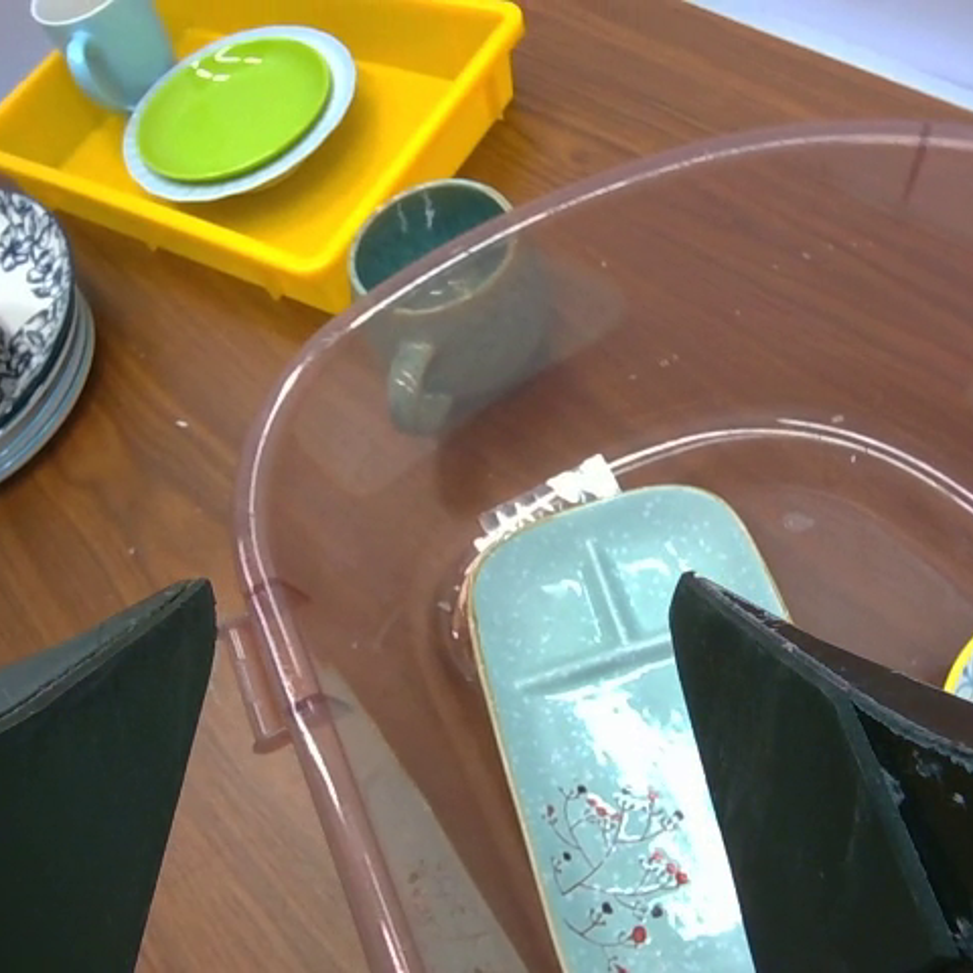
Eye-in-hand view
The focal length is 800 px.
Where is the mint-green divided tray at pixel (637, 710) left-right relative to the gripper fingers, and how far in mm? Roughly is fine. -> right: 86
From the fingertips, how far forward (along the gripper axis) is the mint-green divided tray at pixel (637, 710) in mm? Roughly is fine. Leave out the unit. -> 74
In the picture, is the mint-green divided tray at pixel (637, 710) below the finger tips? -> yes
